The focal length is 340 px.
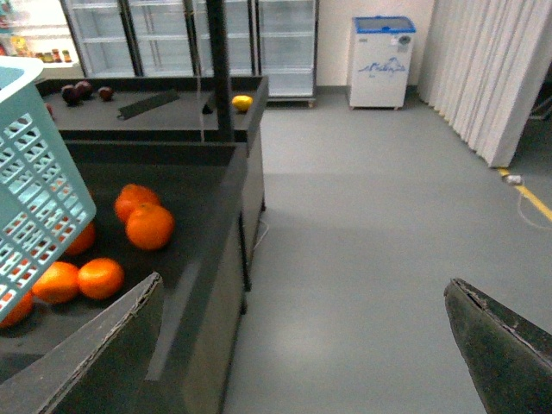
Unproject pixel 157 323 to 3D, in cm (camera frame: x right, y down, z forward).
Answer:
(-3.3, 3.1, 9.4)

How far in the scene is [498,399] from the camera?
79mm

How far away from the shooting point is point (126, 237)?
0.745m

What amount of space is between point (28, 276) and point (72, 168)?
0.503 ft

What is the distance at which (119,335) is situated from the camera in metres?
0.075

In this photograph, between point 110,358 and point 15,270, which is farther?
point 15,270

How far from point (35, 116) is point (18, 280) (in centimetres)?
16.5

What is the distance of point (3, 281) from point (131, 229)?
34.6 cm

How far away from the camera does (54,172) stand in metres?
0.366

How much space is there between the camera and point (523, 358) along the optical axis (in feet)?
0.235

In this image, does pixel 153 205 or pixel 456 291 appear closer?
pixel 456 291

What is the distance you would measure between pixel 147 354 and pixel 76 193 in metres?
0.385

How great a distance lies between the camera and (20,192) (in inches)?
12.96

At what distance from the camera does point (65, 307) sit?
58.6cm

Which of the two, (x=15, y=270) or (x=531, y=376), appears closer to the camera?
(x=531, y=376)

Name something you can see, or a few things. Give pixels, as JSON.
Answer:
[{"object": "small yellow fruit", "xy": [242, 103]}]

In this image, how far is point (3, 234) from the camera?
1.053ft

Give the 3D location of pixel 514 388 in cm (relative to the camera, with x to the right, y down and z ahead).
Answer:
(5.2, 3.9, 7.4)
